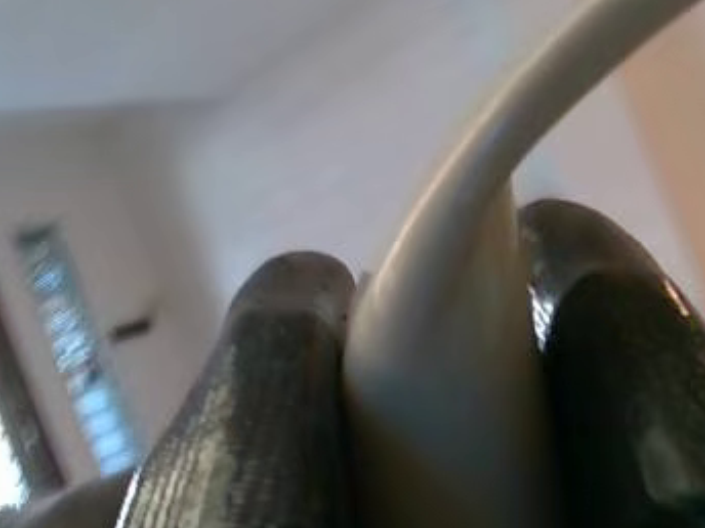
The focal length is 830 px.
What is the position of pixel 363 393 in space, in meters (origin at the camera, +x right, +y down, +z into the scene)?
(0.001, 0.011, 0.068)

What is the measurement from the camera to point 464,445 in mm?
67

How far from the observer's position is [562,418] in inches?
2.65

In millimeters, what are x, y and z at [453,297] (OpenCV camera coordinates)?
(8, 3, 66)

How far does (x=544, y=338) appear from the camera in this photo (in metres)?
0.07

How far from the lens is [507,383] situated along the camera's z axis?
0.220 feet

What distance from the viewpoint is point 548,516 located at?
68 millimetres

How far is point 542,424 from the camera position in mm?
68

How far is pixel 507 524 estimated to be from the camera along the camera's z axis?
6.8 centimetres

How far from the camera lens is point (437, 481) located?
0.224ft

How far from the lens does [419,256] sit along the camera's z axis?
0.07m
